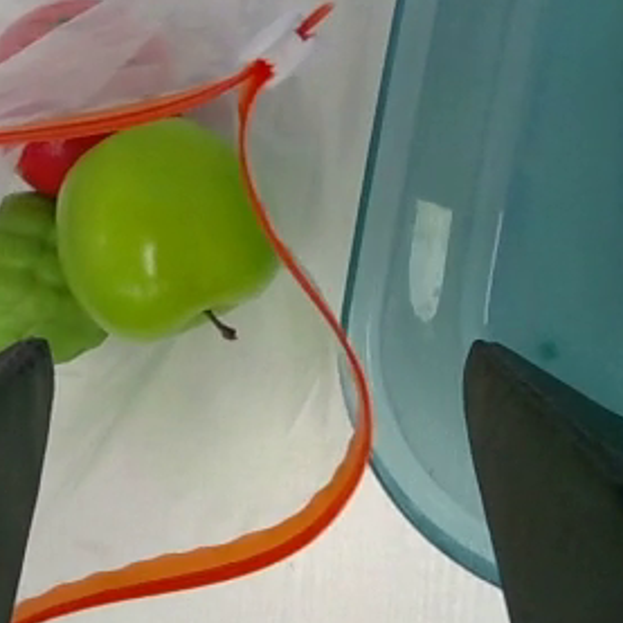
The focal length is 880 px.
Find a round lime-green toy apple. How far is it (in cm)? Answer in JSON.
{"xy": [163, 248], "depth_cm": 29.1}
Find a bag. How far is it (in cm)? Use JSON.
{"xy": [203, 450], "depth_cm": 40.1}
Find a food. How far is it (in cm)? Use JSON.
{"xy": [10, 295], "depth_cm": 34.0}
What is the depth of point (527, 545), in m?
0.12
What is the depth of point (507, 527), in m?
0.13
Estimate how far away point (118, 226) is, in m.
0.29
